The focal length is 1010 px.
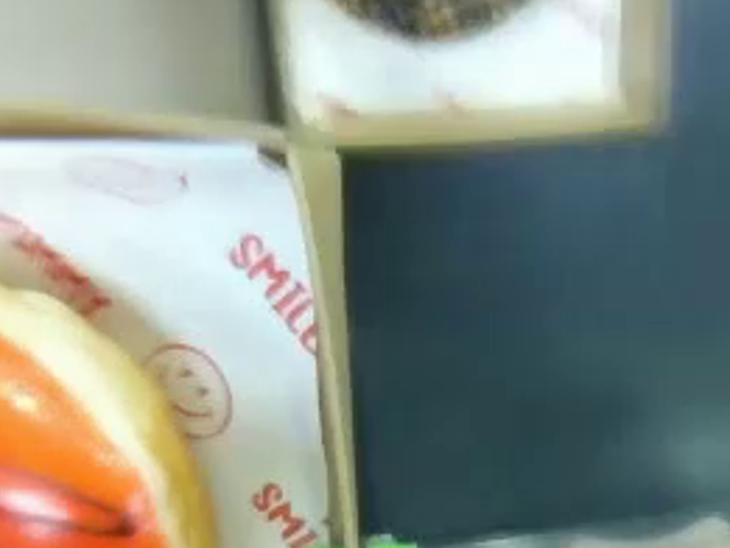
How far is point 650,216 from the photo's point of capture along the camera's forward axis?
0.40 m

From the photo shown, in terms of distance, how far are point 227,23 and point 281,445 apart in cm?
25.6

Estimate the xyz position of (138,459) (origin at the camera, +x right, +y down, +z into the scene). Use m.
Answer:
(-0.034, 0.027, 0.146)

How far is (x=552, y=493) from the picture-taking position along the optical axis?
0.44 m

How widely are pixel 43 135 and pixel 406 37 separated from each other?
0.21 m

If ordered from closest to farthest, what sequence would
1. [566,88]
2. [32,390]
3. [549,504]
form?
[32,390] < [566,88] < [549,504]

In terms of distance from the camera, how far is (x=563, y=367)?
1.381ft

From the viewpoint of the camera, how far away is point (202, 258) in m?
0.15

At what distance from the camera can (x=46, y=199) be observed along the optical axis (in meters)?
0.15

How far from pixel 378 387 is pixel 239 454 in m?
0.26

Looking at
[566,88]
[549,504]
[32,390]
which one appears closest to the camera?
[32,390]

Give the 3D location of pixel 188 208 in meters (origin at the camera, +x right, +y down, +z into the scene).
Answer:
(-0.026, -0.010, 0.146)

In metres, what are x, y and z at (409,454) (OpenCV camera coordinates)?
(0.019, 0.077, 0.430)

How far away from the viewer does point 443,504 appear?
1.443 ft

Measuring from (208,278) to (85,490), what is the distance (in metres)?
0.04

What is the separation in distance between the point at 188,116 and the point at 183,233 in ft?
0.82

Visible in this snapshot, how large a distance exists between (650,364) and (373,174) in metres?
0.14

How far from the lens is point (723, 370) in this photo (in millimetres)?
426

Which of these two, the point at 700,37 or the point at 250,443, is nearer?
the point at 250,443

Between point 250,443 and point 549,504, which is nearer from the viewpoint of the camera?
point 250,443

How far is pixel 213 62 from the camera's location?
1.251ft

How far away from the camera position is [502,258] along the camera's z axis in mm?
403

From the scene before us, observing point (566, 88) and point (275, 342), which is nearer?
point (275, 342)
